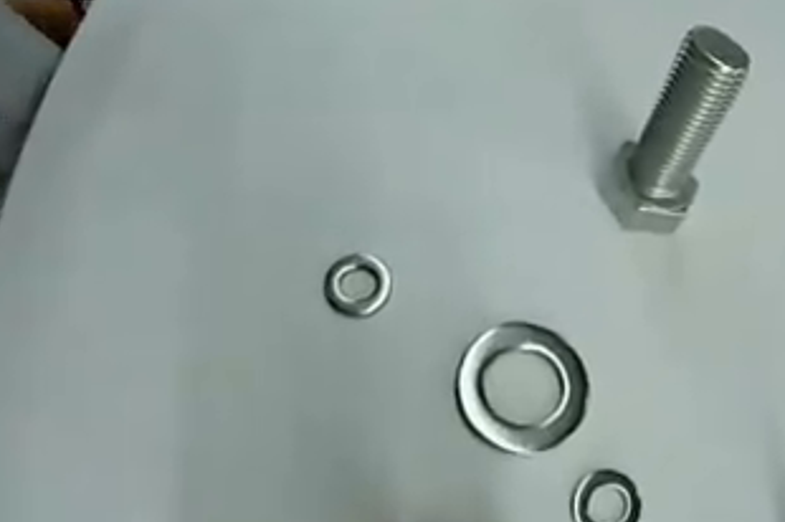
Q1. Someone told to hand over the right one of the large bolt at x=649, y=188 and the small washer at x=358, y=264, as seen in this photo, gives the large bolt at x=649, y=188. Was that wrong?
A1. No.

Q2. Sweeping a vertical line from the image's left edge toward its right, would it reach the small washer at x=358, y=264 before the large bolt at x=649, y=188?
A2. Yes.

